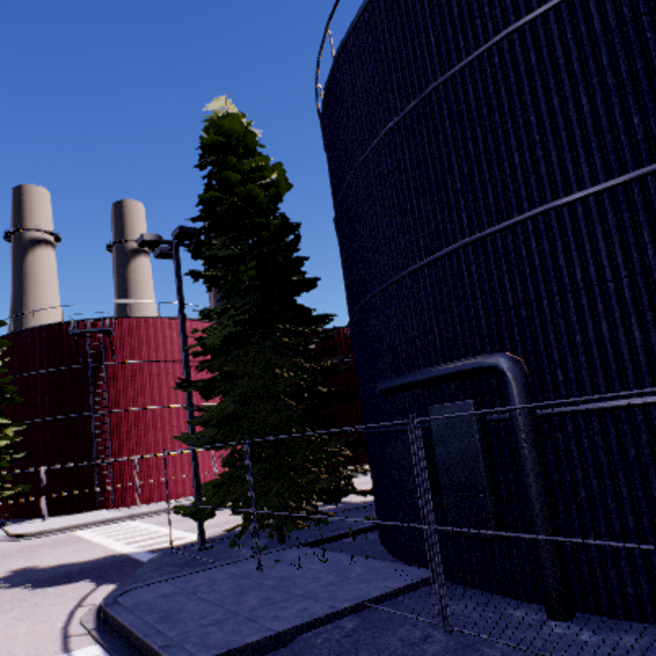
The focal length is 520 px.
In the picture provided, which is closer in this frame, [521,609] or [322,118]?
[521,609]

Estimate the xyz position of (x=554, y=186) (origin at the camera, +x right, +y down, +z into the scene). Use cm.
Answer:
(344, -214, 840)

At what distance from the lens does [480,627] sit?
7534 mm

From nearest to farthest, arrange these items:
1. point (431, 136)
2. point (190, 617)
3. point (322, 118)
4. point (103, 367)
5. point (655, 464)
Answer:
point (655, 464)
point (190, 617)
point (431, 136)
point (322, 118)
point (103, 367)

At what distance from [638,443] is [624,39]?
5.70m

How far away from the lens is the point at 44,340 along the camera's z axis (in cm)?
3296

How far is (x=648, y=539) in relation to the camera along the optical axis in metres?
7.21

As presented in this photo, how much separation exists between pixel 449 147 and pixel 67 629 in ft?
38.4

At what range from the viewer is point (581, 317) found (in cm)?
799

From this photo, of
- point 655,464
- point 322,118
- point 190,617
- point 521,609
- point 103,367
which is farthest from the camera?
point 103,367

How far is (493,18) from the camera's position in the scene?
30.5 ft

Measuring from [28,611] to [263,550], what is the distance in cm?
563

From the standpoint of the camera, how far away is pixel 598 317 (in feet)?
25.7

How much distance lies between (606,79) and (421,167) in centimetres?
329

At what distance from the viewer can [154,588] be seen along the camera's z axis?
432 inches

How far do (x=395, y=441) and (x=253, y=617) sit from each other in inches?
184

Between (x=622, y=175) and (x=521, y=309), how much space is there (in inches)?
90.4

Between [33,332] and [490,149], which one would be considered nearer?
[490,149]

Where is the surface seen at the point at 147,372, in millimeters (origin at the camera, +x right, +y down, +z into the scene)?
(-12016, 3030, 33766)

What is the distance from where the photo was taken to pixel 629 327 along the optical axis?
759 centimetres

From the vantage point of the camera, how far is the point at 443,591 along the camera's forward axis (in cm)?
750

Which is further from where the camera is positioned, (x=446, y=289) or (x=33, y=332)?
(x=33, y=332)

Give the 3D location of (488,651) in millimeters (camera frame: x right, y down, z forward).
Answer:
(2074, 4228, 6719)
